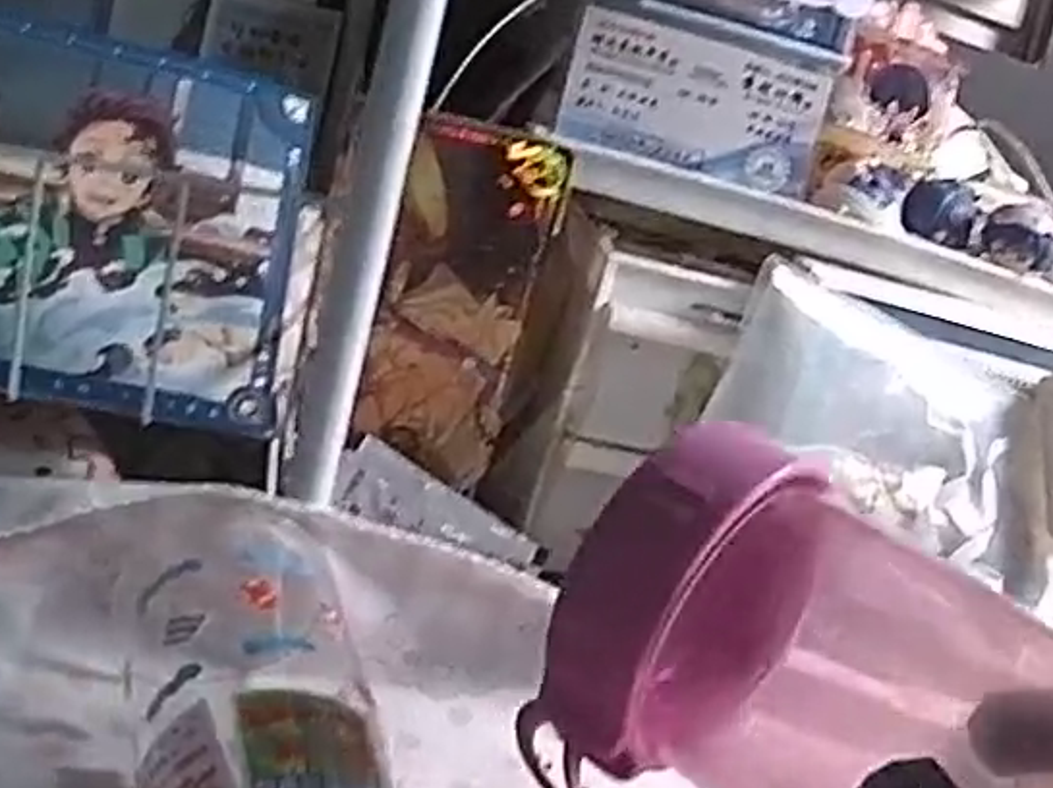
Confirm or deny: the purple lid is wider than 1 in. yes
